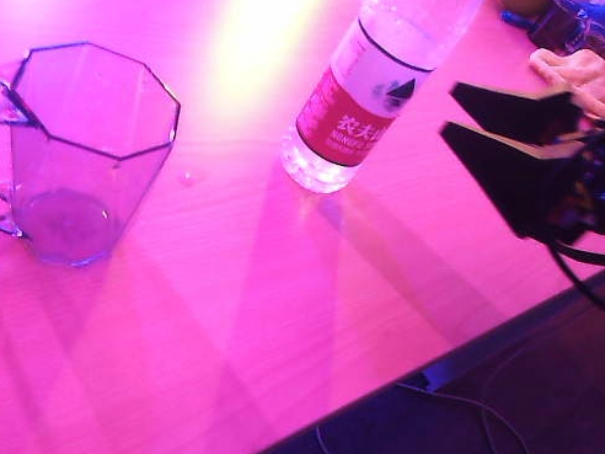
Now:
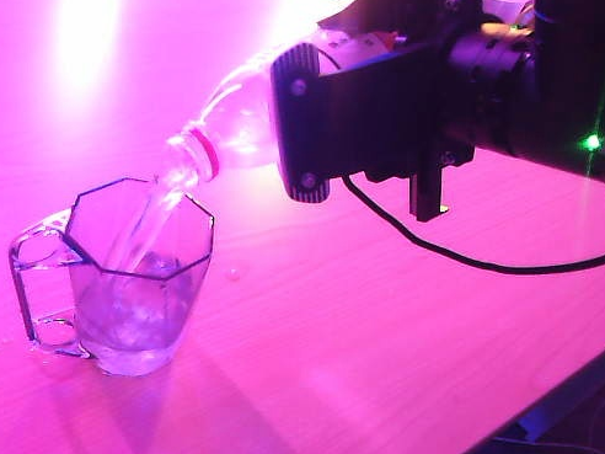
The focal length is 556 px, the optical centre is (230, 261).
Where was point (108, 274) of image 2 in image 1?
[56, 143]
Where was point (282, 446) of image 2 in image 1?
[215, 354]
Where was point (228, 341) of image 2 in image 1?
[173, 245]
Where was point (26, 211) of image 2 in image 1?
out of view
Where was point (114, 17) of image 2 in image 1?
out of view
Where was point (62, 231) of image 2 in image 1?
[7, 86]
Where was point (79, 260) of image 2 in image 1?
[23, 120]
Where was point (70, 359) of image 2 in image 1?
[0, 237]
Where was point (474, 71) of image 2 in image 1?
moved
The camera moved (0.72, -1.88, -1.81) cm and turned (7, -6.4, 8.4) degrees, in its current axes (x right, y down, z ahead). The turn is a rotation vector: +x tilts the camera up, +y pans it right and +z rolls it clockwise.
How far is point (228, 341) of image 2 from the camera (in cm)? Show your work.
In image 1: (173, 245)
Lens distortion: small
With the camera's turn undone = (173, 245) rotated by (-7, 6.4, -8.4) degrees = (238, 317)
Shift in y = 317 − 341 = -24 px
Pixels from centre = 317 − 261 = 56 px
Depth = (focal length × move down − pixels from centre × move ahead) ÷ shift = (556 × (-1.88) − 56 × (-1.81)) ÷ (-24) = (-1045.28 − (-101.36)) ÷ (-24) = -943.92 ÷ (-24) = 39.3 cm
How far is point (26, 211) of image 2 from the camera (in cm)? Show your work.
In image 1: out of view, so can't triangulate
Estimated depth ≈ 44.5 cm
